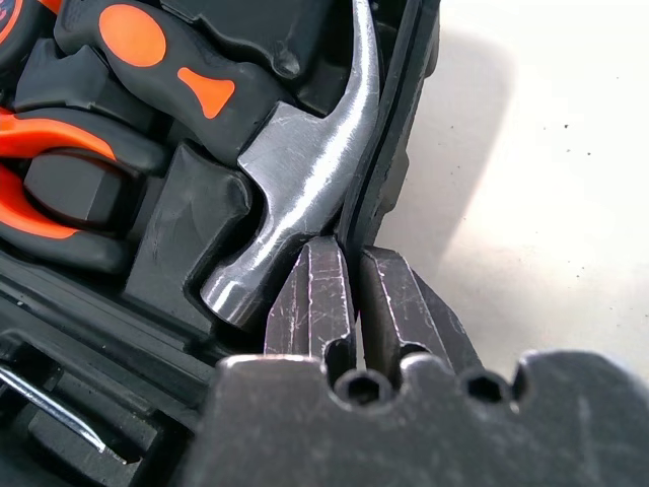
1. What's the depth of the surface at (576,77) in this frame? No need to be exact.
148mm
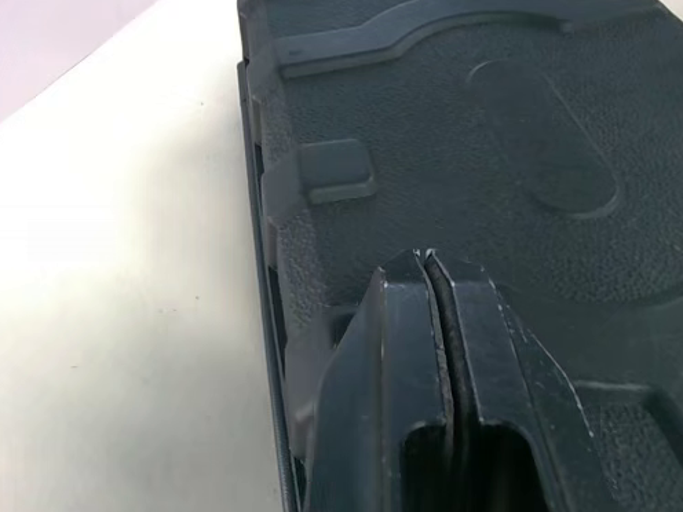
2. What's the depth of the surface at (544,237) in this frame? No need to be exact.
108mm
